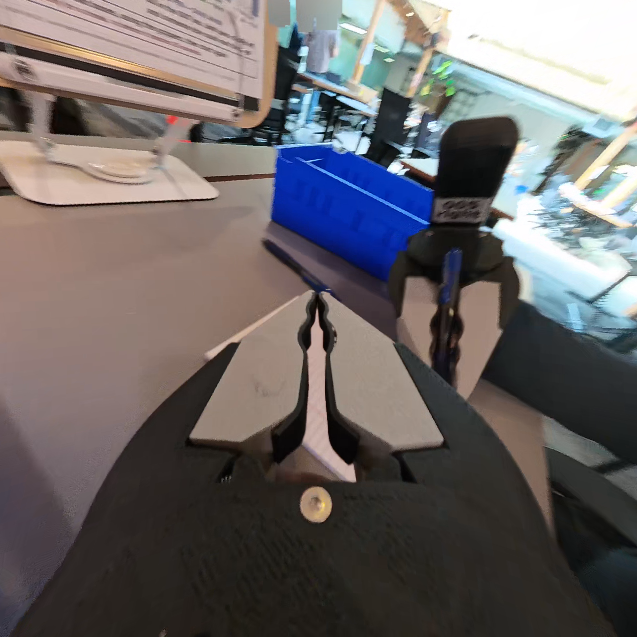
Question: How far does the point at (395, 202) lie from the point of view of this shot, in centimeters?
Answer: The estimated depth of the point at (395, 202) from the camera is 51.6 centimeters.

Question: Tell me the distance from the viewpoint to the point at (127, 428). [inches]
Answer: The camera sees the point at (127, 428) at a depth of 6.5 inches.

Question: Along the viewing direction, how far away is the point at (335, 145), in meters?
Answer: The point at (335, 145) sits 4.332 meters from the camera.

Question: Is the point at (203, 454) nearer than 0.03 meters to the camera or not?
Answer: no

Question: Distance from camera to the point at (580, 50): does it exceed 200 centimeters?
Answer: yes

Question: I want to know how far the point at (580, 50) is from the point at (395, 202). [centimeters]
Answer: The actual distance between the point at (580, 50) and the point at (395, 202) is close to 668.1 centimeters.

